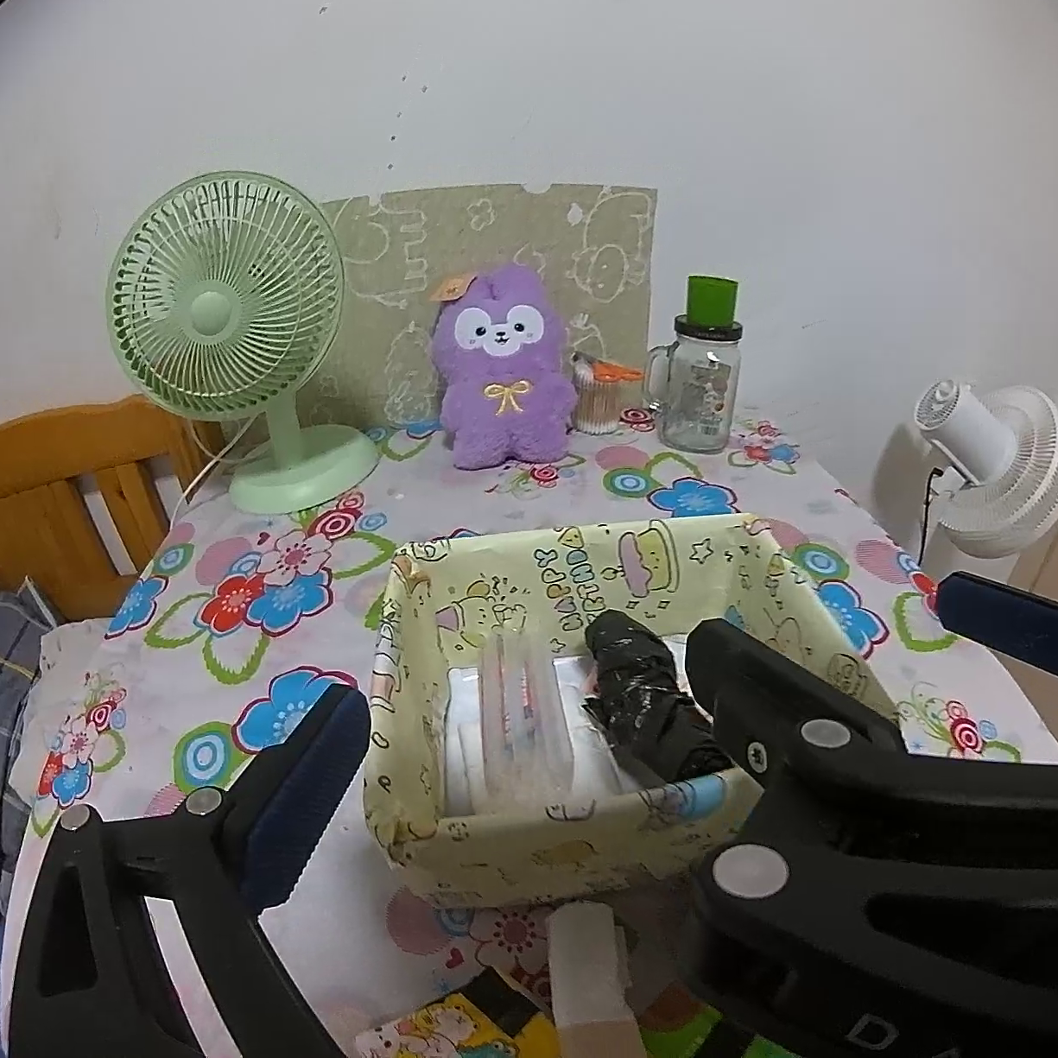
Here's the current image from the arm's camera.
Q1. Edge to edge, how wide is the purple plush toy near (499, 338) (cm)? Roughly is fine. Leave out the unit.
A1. 12

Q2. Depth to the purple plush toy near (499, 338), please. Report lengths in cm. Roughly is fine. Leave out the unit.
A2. 50

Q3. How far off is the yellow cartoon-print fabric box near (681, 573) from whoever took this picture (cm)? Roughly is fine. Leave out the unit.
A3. 29

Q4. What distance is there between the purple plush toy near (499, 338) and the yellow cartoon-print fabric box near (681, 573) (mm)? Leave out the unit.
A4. 329

